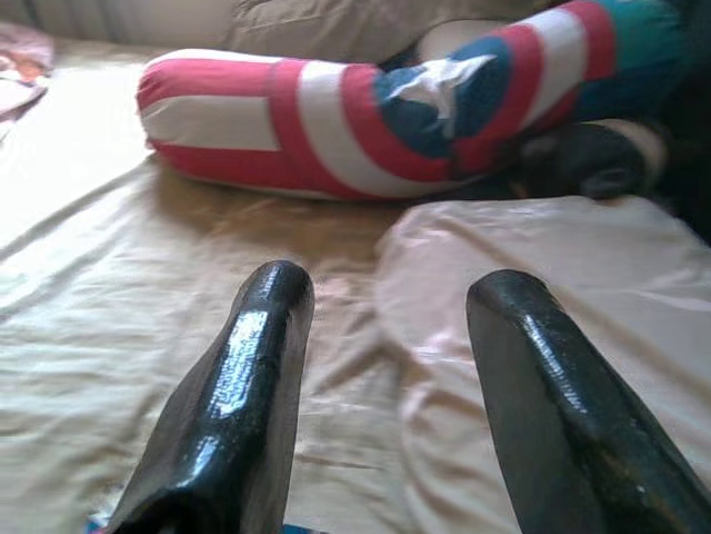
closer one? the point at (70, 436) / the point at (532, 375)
point at (532, 375)
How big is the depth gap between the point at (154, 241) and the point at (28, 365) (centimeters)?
17.5
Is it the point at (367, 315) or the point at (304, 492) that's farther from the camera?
point at (367, 315)
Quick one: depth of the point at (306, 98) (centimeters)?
62.7
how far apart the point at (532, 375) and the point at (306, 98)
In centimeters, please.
62.0
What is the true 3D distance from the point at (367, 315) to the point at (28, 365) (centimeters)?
37.4
